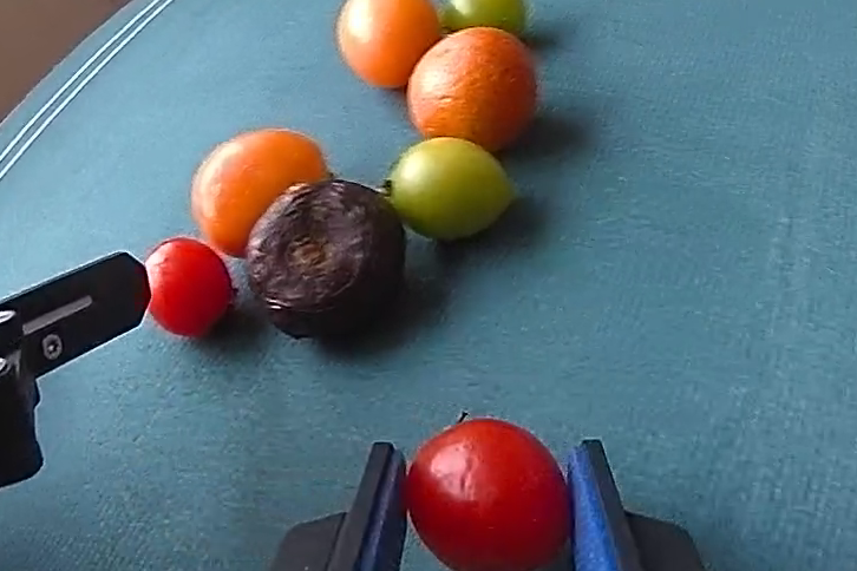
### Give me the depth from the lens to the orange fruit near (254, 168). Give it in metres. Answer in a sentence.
From the viewpoint of this photo, the orange fruit near (254, 168) is 0.195 m away.

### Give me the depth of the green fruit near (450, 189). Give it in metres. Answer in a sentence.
From the viewpoint of this photo, the green fruit near (450, 189) is 0.184 m away.

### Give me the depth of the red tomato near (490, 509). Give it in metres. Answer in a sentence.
From the viewpoint of this photo, the red tomato near (490, 509) is 0.112 m away.

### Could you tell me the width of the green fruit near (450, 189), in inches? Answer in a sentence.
Width-wise, the green fruit near (450, 189) comes in at 1.2 in.

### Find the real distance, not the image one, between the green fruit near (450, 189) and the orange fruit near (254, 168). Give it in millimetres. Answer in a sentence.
The green fruit near (450, 189) and the orange fruit near (254, 168) are 58 mm apart.

